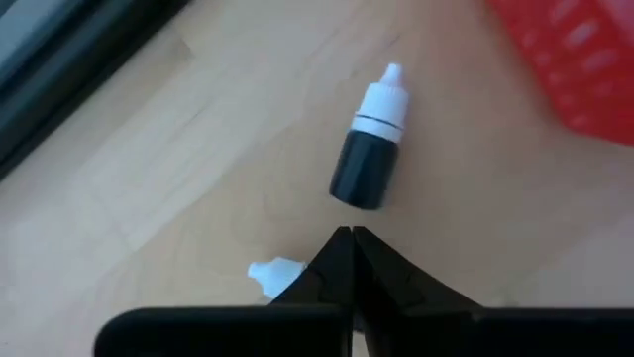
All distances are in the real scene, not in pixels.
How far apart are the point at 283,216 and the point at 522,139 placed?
8.7cm

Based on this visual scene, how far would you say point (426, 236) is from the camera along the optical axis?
0.374 feet

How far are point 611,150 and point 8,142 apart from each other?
0.23 meters

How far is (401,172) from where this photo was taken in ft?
0.37

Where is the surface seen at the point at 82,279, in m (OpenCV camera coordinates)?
(-0.105, 0.043, 0.140)

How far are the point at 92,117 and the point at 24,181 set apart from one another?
0.05 meters

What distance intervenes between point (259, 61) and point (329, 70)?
1.06 inches

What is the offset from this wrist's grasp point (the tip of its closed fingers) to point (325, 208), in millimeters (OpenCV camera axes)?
(-8, -9, 10)

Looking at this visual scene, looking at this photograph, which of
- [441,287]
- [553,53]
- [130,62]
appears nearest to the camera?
[441,287]

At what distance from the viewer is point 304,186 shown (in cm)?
12.0

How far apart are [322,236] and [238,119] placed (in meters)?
0.06

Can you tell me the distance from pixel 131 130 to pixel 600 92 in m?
0.16

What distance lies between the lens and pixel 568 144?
104 millimetres

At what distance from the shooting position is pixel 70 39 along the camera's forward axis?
4.58 inches

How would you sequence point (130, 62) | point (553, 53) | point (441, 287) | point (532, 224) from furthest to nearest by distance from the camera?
1. point (130, 62)
2. point (532, 224)
3. point (553, 53)
4. point (441, 287)

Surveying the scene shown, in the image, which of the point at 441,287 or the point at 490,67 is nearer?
the point at 441,287

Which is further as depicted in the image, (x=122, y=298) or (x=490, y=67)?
(x=122, y=298)

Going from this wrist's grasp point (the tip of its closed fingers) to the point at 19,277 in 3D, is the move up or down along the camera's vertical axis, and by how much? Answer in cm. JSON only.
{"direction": "down", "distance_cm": 2.5}

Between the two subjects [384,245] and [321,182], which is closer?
[384,245]

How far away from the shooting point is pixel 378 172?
104mm

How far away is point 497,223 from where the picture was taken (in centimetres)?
11.0

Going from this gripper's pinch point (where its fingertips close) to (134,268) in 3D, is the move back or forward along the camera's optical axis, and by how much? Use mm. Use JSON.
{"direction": "forward", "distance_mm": 26}

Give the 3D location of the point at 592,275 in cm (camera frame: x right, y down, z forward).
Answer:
(9.1, 3.1, 10.6)

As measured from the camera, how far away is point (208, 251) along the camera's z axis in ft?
0.42

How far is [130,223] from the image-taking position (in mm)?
134

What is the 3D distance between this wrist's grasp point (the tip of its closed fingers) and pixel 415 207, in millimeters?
26

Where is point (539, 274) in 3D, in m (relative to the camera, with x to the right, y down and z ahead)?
(0.075, 0.032, 0.109)
